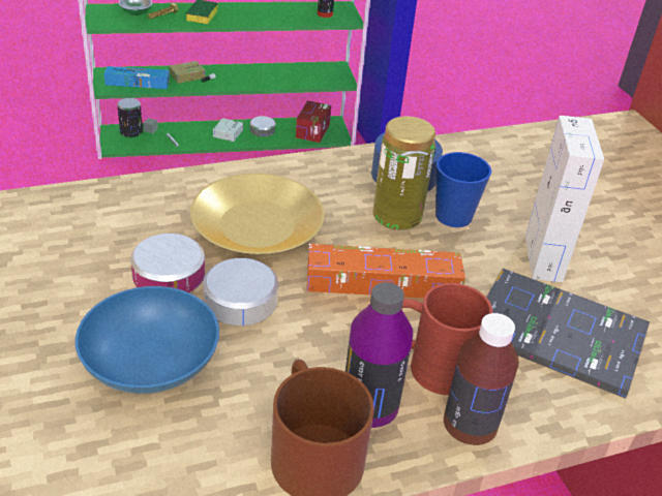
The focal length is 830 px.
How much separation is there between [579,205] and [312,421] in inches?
15.73

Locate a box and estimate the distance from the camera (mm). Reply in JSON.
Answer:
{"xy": [379, 268], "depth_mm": 970}

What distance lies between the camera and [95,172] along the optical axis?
255.8 centimetres

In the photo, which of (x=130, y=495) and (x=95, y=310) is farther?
(x=95, y=310)

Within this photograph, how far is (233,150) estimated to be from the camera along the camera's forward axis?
106.18 inches

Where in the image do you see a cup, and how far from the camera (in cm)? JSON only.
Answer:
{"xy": [456, 193], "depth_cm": 105.9}

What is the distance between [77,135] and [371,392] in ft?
7.07

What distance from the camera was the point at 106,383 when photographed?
811 mm

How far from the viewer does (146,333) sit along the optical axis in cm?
90.6

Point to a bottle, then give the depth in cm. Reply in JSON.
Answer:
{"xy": [381, 350], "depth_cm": 76.5}

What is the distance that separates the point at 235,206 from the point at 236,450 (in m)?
0.39

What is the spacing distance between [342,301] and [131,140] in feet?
6.17

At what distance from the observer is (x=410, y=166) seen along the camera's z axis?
1017 mm

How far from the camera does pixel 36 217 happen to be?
105.4 cm

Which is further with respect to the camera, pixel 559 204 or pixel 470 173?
pixel 470 173

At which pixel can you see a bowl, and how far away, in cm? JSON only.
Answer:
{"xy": [147, 339], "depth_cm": 90.0}

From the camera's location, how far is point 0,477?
75.9 cm

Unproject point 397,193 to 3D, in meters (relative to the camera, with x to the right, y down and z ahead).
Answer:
(0.084, -0.069, 1.045)

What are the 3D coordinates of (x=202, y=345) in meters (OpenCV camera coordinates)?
(-0.138, 0.105, 0.885)

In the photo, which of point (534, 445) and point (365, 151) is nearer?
point (534, 445)

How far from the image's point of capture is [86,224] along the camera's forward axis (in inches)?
41.33
